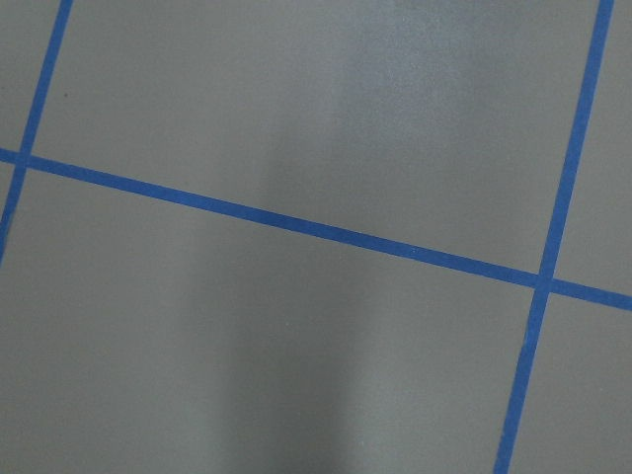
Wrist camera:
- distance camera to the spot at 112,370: 35 cm
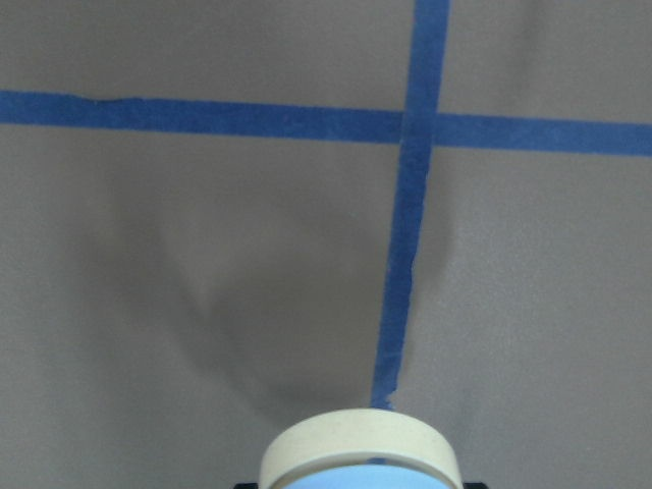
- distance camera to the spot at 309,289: 17 cm
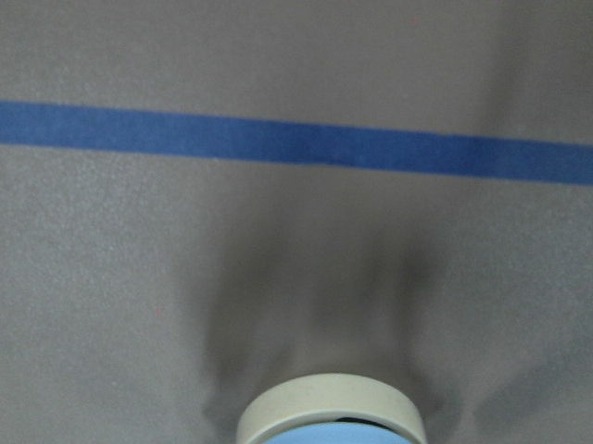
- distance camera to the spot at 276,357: 14 cm
